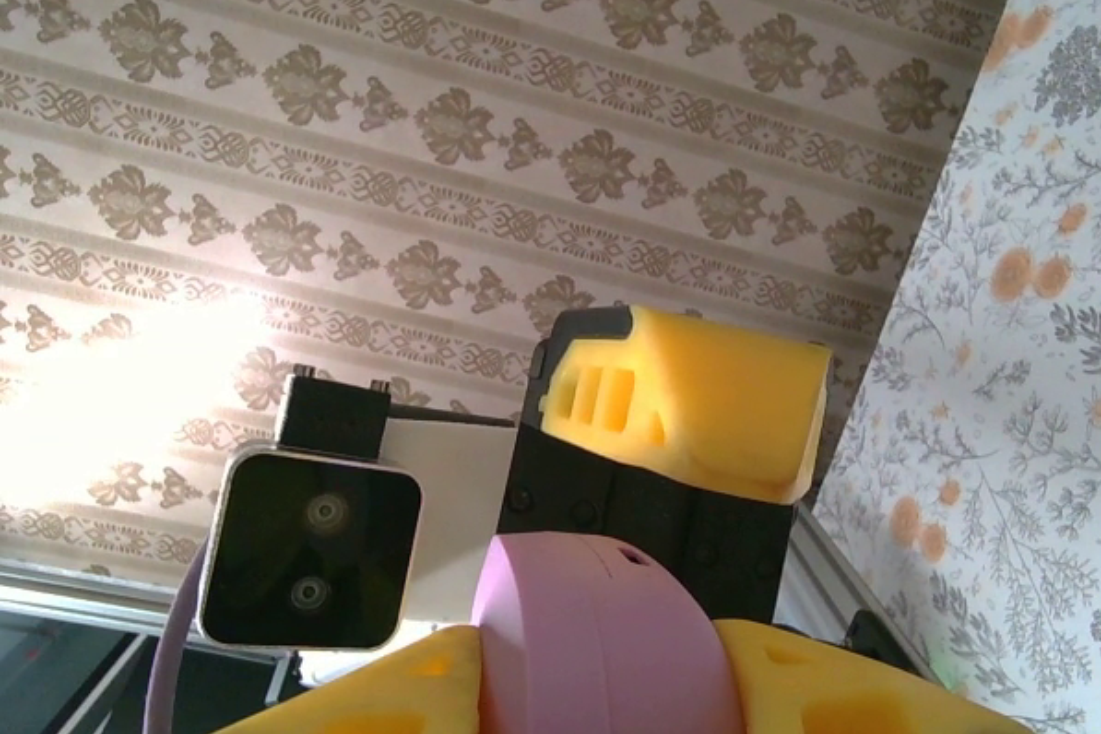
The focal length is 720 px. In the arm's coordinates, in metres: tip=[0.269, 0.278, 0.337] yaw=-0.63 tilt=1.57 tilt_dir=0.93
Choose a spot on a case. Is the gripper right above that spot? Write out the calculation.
Case: at (600, 683)
Where the gripper would land: (604, 661)
Offset right in the picture: about 0.014 m
Offset up in the picture: about -0.018 m
Picture right, in the arm's axes = (cos(yaw), sin(yaw)) = (cos(-0.63), sin(-0.63)) = (0.808, -0.589)
Picture up, in the arm's axes = (-sin(yaw), cos(yaw)) = (0.589, 0.808)
Move = offset right * picture right + offset up * picture up = 0.014 * (0.808, -0.589) + (-0.018) * (0.589, 0.808) = (0.001, -0.023) m
New position = tip + move = (0.269, 0.278) + (0.001, -0.023) = (0.270, 0.255) m
Length of the move = sqrt(0.001^2 + (-0.023)^2) = 0.023 m
Lined up (within 0.02 m)? 0.023 >= 0.02, so no
